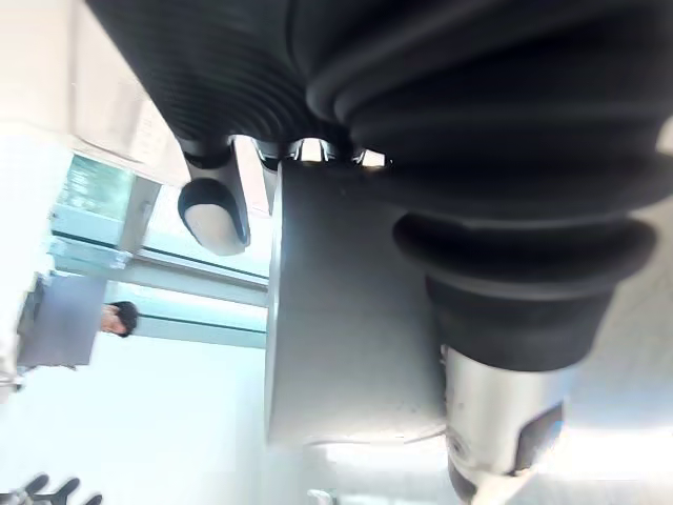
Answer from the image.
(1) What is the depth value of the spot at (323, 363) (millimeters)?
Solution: 75 millimeters
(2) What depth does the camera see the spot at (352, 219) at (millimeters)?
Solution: 76 millimeters
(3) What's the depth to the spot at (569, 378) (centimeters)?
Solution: 6.4 centimeters
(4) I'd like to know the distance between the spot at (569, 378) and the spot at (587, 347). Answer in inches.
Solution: 0.3 inches
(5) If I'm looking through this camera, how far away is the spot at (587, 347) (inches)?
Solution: 2.5 inches
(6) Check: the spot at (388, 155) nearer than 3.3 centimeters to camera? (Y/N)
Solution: N
